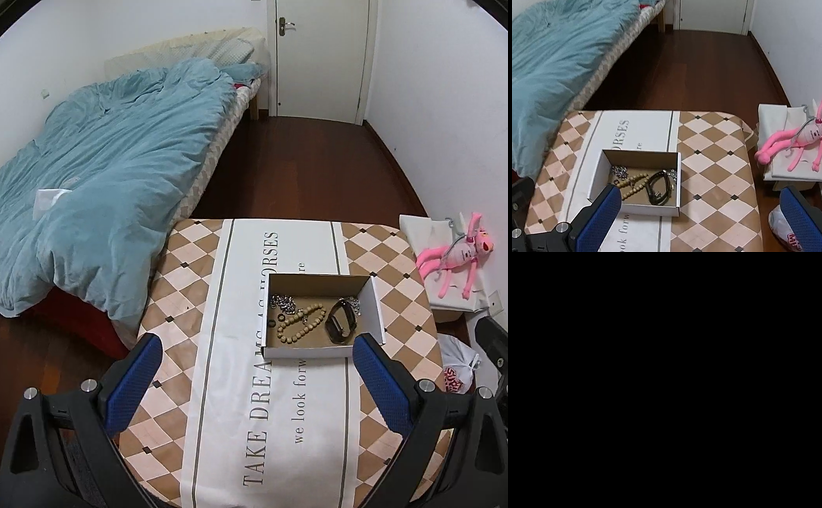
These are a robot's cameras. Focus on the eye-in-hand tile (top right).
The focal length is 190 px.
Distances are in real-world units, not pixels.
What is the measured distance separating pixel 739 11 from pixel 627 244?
2.389 metres

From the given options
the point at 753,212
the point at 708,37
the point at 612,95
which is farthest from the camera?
the point at 708,37

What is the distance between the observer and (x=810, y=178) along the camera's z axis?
61.3 centimetres

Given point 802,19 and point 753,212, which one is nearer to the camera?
point 753,212

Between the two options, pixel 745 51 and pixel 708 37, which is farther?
pixel 708 37

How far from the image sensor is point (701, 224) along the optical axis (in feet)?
1.139

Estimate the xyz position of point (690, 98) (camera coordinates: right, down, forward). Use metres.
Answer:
(0.159, -0.189, 1.295)

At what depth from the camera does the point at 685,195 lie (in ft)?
1.294

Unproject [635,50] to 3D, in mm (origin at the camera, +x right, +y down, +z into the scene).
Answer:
(-337, -767, 1831)

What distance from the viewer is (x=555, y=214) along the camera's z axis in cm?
37.0

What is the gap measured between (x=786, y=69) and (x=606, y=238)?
1.411 m

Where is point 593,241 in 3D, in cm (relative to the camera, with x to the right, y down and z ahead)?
(-3.8, 5.4, 7.5)

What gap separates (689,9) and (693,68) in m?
0.985

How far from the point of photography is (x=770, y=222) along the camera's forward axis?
66.3cm

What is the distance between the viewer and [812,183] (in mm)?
657

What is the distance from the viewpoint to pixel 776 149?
703 millimetres

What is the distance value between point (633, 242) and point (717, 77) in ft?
4.466

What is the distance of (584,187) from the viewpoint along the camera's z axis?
1.371 feet

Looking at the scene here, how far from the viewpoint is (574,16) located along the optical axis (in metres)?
1.250

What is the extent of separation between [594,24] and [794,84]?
1251 mm

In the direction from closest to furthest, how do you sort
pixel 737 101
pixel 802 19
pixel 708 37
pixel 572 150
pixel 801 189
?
pixel 572 150 < pixel 801 189 < pixel 802 19 < pixel 737 101 < pixel 708 37

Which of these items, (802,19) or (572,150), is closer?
(572,150)

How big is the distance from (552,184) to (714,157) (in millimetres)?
429
